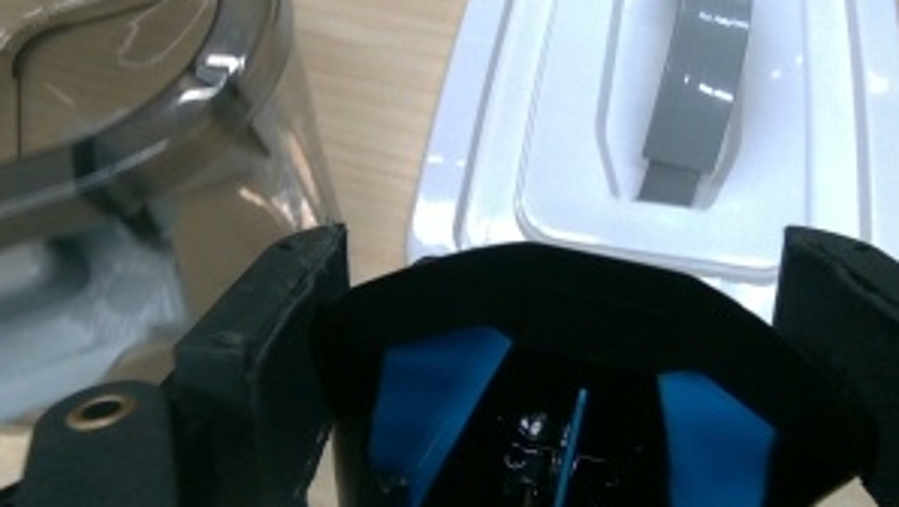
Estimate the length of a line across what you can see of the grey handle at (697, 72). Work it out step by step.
Physical span ≈ 2.4 cm
Edges: (665, 69), (740, 78)
Span in pixels = √((740 − 665)² + (78 − 69)²) = 76 px
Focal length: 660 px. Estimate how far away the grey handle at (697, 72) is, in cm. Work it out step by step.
Depth = focal length × physical span ÷ span in pixels = 660 × 2.4 ÷ 76 = 20.8 cm
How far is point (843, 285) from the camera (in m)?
0.081
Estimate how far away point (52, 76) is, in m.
0.280
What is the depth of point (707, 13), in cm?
21.6
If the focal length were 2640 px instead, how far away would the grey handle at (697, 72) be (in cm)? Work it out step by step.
Depth = focal length × physical span ÷ span in pixels = 2640 × 2.4 ÷ 76 = 83.4 cm
